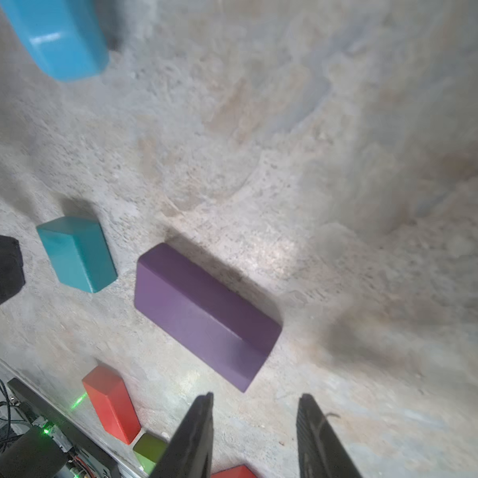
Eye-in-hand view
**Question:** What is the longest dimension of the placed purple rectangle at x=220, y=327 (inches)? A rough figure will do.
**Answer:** ~2 inches

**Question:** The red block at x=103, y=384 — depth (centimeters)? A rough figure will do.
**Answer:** ~20 centimeters

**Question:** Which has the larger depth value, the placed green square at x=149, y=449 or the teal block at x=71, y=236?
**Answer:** the placed green square

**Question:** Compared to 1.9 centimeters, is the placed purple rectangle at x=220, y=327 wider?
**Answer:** yes

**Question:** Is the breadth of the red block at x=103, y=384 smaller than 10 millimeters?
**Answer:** no

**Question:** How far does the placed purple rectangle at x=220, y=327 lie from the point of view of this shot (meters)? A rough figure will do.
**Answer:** ~0.10 meters

